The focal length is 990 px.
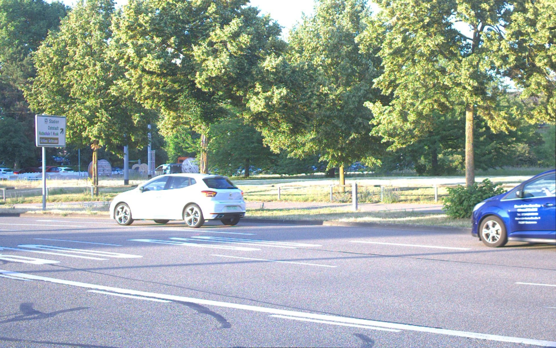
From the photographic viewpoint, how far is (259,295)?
11.9m

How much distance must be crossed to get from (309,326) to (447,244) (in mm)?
11205

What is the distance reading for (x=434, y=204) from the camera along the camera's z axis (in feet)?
115

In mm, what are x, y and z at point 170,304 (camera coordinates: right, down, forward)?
(-1176, 1478, 10996)

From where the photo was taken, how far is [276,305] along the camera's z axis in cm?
1101

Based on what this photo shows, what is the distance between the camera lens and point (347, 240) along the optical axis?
21.3 m

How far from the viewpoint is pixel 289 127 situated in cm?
3423

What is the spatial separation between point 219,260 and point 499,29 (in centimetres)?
1429

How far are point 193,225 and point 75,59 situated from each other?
20236mm

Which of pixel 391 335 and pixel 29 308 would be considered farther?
pixel 29 308

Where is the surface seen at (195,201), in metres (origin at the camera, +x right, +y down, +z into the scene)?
(-2.14, 0.80, 26.22)

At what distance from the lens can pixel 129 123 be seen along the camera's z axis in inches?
1774

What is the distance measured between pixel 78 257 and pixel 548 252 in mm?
8584

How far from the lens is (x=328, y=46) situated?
38.9 metres

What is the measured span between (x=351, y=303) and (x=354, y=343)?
261 centimetres

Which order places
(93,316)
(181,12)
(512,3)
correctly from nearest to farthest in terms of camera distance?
1. (93,316)
2. (512,3)
3. (181,12)

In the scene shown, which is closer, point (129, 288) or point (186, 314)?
point (186, 314)

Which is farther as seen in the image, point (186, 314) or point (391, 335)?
point (186, 314)

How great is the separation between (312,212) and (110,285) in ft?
65.0

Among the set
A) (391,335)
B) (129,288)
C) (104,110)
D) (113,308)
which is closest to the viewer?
(391,335)

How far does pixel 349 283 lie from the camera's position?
1321cm

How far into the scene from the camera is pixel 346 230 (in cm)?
2466

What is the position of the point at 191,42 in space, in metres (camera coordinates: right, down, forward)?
(-2.81, -4.21, 32.96)
